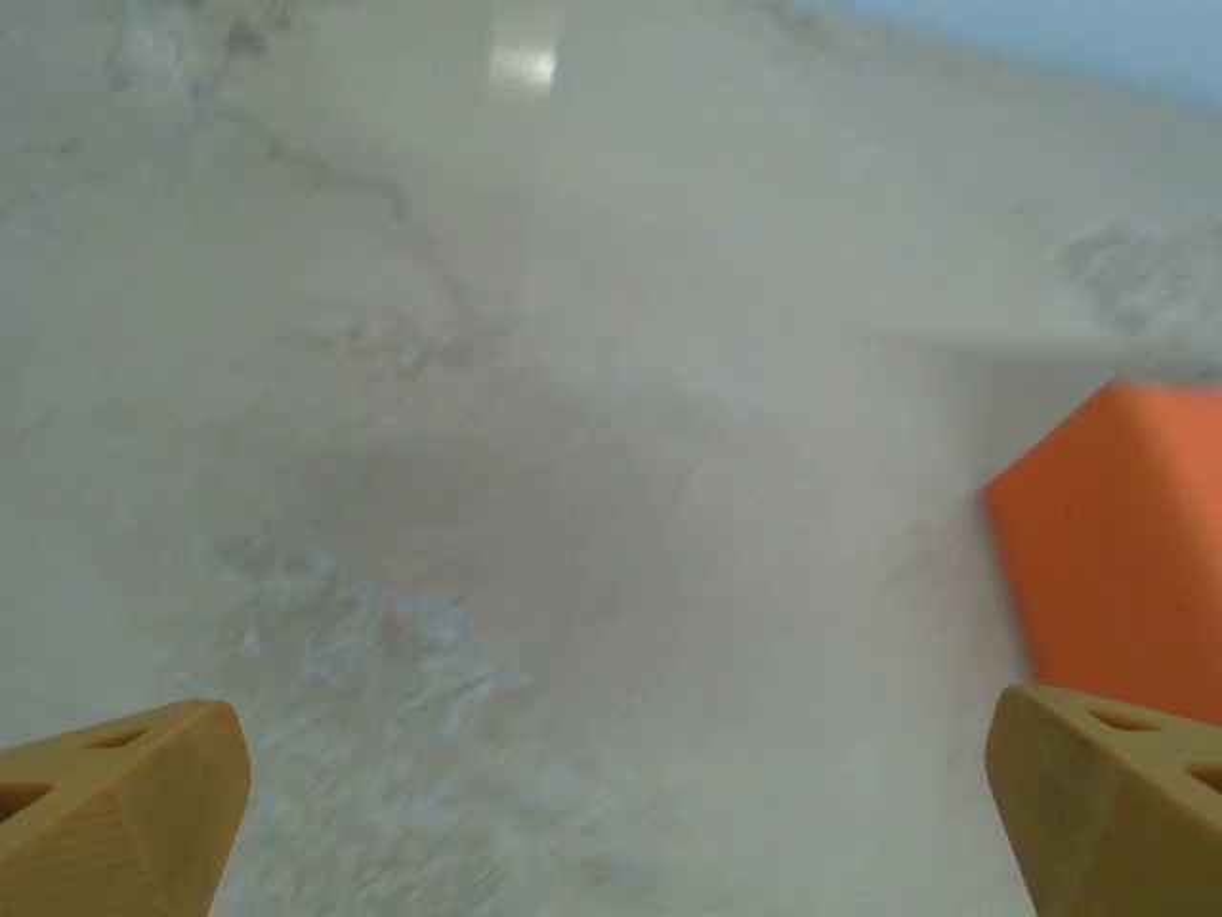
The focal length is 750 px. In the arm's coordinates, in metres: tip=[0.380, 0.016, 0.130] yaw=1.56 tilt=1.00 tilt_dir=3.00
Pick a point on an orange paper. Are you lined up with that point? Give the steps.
Orange paper: at (1117, 543)
Going straight down, the gripper lands at: (522, 808)
Gap right in the picture ~ 0.154 m
Gap up in the picture ~ 0.065 m
Picture right, in the arm's axes = (cos(yaw), sin(yaw)) = (cos(1.56), sin(1.56)) = (0.011, 1.000)
Picture up, in the arm's axes = (-sin(yaw), cos(yaw)) = (-1.000, 0.011)
Move = gap right * picture right + gap up * picture up = 0.154 * (0.011, 1.000) + 0.065 * (-1.000, 0.011) = (-0.063, 0.155) m
Target = tip + move = (0.380, 0.016) + (-0.063, 0.155) = (0.317, 0.171) m
Distance to move = sqrt((-0.063)**2 + 0.155**2) = 0.167 m
Lined up (within 0.02 m)? 0.167 >= 0.02, so no
